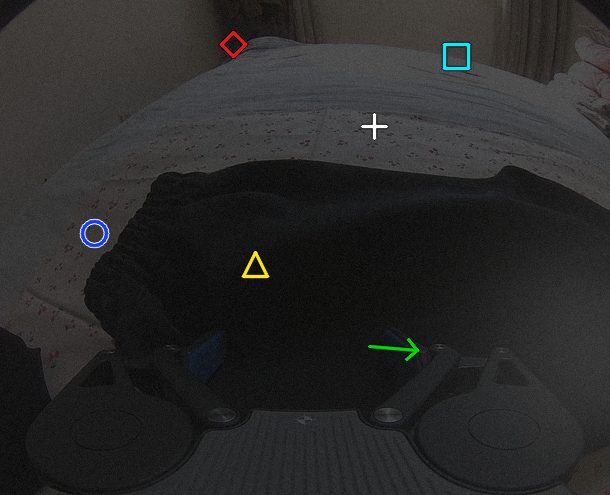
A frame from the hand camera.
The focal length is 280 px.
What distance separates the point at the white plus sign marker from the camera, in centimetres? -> 33.8 cm
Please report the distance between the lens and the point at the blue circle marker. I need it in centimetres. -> 25.0 cm
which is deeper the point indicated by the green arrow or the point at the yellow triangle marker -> the point at the yellow triangle marker
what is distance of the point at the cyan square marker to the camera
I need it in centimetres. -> 150.8 cm
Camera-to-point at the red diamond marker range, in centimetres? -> 162.7 cm
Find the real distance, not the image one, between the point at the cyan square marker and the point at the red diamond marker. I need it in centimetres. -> 169.2 cm
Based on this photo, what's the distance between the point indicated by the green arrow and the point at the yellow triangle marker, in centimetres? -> 9.0 cm
